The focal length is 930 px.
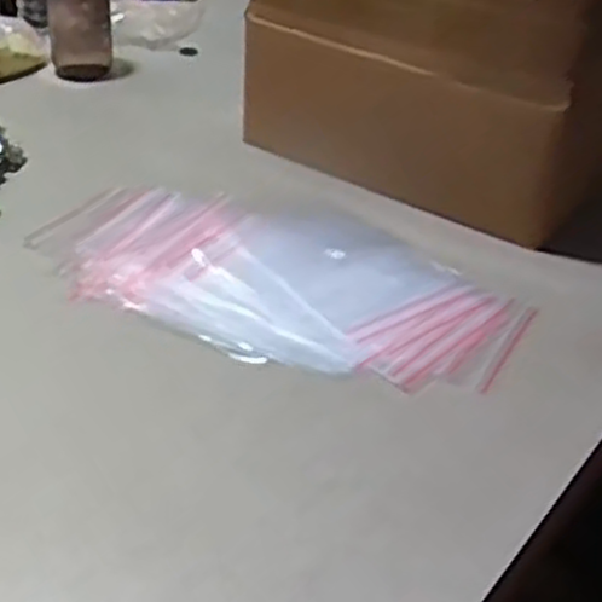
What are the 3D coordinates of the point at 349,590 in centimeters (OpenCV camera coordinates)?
(2.4, 14.7, 48.7)

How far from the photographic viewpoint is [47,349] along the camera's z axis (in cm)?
61.7

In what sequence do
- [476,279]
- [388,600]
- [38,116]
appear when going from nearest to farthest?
1. [388,600]
2. [476,279]
3. [38,116]

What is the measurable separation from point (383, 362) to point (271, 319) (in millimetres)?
87

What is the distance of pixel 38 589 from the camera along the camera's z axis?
0.465 metres

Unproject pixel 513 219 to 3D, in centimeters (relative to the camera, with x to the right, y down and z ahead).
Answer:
(17.9, -7.0, 80.0)

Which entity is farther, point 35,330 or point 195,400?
point 35,330

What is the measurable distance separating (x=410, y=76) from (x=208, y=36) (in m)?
0.404

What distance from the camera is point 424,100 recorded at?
0.790 metres

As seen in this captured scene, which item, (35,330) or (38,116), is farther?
(38,116)

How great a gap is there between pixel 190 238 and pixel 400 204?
0.691ft

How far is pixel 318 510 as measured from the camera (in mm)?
519

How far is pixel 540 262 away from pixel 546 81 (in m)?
0.144

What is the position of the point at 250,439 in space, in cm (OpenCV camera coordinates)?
(-3.0, 8.0, 54.9)

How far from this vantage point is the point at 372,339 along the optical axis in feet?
2.115

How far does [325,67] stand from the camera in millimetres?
840

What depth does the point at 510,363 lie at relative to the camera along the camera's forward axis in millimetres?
642

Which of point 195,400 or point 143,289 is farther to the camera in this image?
point 143,289

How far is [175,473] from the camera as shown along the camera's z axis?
20.87 inches

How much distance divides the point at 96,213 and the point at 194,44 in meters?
0.437

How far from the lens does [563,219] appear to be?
0.779 metres

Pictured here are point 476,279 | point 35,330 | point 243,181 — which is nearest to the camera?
point 35,330

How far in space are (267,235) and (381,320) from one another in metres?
0.132
